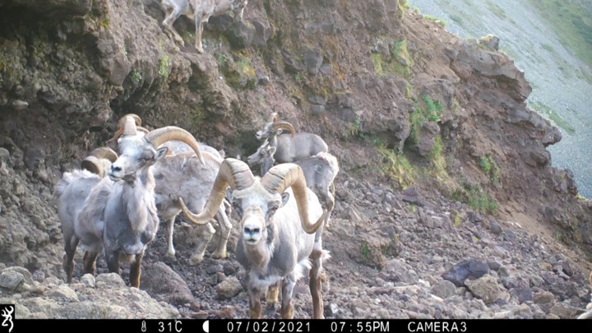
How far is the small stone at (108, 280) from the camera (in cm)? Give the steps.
Edge pixels: (95, 281), (125, 282)
Physical size ≈ 34.1 cm
Size in the image = √((125 − 95)² + (282 − 281)²) = 30 px
Focal length ≈ 770 px
Depth = focal length × physical size / size in the image = 770 × 34.1 / 30 = 875.2 cm
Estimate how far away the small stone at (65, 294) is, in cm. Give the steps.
Edge pixels: (47, 294), (79, 300)
Physical size ≈ 32.4 cm
Size in the image = √((79 − 47)² + (300 − 294)²) = 33 px
Depth = focal length × physical size / size in the image = 770 × 32.4 / 33 = 756.0 cm
